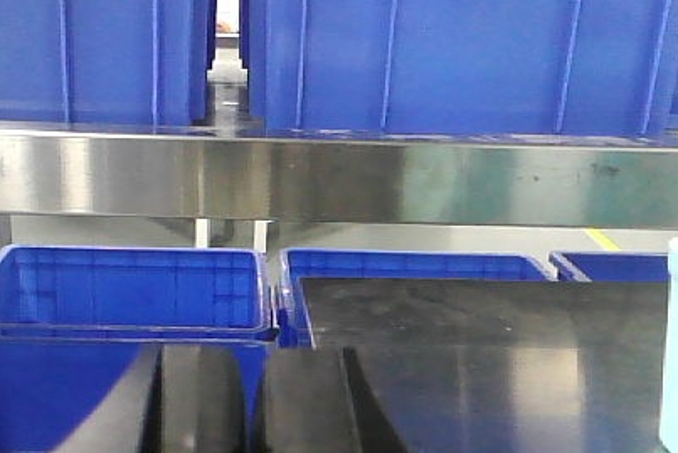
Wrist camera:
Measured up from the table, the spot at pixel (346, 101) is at 12.2cm.
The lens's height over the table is 23.9cm.
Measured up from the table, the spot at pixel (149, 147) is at 10.2cm.
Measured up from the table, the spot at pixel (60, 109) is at 12.0cm.
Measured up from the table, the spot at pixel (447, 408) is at 0.0cm.
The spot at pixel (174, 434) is 18.2cm above the table.
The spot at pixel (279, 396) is 18.5cm above the table.
